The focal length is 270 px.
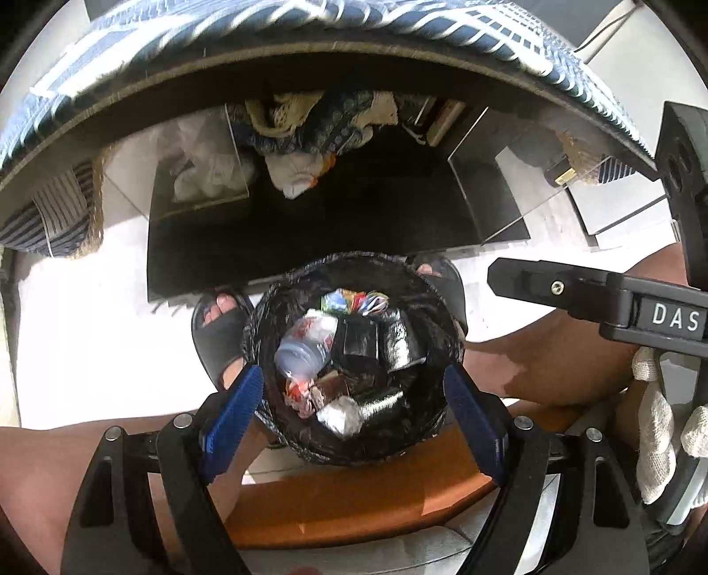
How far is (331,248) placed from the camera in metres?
0.423

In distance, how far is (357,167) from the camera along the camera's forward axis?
1.499ft

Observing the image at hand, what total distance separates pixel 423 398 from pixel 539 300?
0.937ft

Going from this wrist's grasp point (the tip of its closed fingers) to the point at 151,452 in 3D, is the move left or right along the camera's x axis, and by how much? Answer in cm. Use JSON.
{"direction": "left", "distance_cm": 6.5}

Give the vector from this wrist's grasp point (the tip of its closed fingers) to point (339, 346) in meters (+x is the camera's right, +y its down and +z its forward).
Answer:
(-0.021, 0.034, 0.237)

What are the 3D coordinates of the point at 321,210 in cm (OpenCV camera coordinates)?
(-5.5, -13.9, 42.9)

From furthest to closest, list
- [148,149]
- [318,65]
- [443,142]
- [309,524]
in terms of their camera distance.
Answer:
[443,142] → [148,149] → [309,524] → [318,65]

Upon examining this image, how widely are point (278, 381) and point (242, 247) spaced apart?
21.1 centimetres

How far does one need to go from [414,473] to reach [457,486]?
54 mm

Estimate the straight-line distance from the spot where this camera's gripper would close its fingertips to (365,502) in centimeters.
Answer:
15.4

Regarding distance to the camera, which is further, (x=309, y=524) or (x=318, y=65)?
(x=309, y=524)

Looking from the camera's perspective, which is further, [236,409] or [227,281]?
[227,281]

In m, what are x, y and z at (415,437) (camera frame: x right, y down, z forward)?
(0.068, 0.159, 0.273)

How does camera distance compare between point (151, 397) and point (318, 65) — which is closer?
point (318, 65)

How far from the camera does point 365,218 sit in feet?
1.448

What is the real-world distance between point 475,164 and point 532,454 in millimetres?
518

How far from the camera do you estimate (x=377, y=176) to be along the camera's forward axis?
46.1 cm

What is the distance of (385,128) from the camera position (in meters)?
0.492

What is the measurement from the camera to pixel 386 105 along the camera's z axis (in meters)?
0.348

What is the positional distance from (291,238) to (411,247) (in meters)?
0.197

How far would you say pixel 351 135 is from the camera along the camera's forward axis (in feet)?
1.077

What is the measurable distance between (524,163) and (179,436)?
19.92 inches

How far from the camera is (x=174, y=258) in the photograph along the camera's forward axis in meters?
0.373

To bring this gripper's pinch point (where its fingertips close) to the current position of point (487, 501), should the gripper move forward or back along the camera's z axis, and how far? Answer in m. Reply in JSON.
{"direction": "forward", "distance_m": 0.026}

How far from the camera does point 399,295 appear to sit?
0.369m

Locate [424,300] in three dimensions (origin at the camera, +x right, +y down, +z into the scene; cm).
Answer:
(8.4, 0.6, 32.6)

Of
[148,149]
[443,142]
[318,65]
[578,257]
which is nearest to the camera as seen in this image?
[318,65]
